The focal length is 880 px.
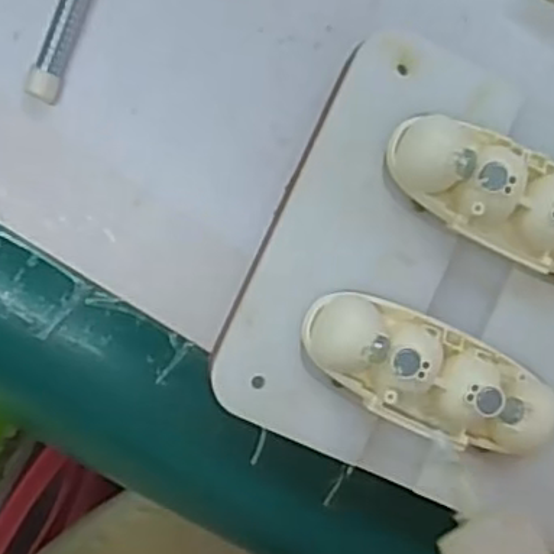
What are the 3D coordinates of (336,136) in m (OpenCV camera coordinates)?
(0.014, -0.033, 0.209)

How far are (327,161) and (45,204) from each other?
0.069 m

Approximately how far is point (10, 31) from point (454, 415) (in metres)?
0.139

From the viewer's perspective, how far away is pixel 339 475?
8.77 inches

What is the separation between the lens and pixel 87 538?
0.412 meters

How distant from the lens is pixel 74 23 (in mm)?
215

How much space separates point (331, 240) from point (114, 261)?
55 mm

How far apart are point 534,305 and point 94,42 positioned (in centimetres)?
12.4

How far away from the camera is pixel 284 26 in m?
0.223

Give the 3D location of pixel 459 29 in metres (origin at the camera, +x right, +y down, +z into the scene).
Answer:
(0.047, -0.064, 0.227)

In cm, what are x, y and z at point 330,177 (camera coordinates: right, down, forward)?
(1.3, -2.3, 20.7)

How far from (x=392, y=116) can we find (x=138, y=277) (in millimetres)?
74

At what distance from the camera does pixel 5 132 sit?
0.217m

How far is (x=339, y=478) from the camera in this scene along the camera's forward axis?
22.3 centimetres

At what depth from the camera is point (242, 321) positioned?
0.671 feet

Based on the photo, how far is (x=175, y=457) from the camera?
23.7 cm

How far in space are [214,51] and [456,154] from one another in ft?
0.222

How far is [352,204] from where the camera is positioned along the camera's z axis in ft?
0.678
